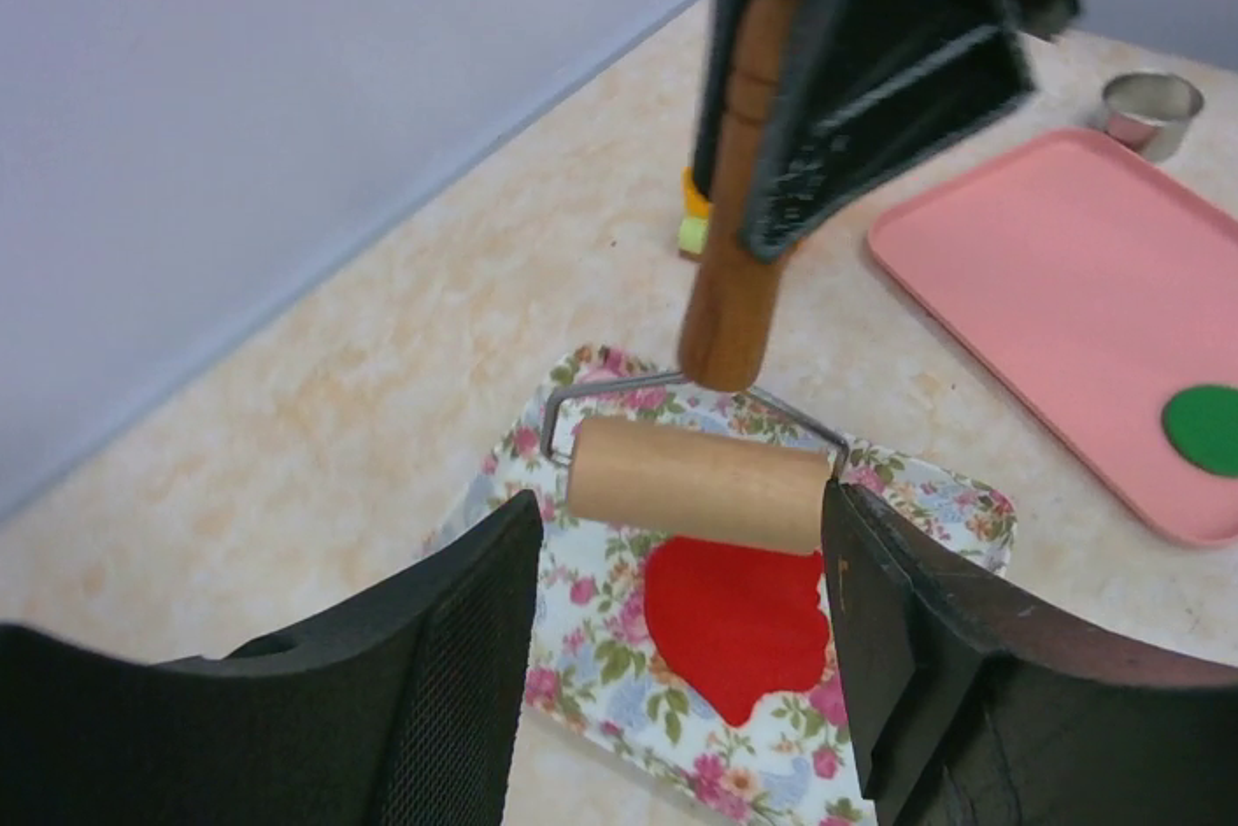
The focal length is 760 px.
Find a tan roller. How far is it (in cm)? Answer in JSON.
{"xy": [719, 488], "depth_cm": 27.1}
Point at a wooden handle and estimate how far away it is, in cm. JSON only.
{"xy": [733, 295], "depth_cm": 22.1}
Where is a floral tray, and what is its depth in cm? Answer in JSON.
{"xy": [765, 772], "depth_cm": 36.3}
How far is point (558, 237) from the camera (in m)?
0.594
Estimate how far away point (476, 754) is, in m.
0.096
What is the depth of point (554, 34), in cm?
68.9
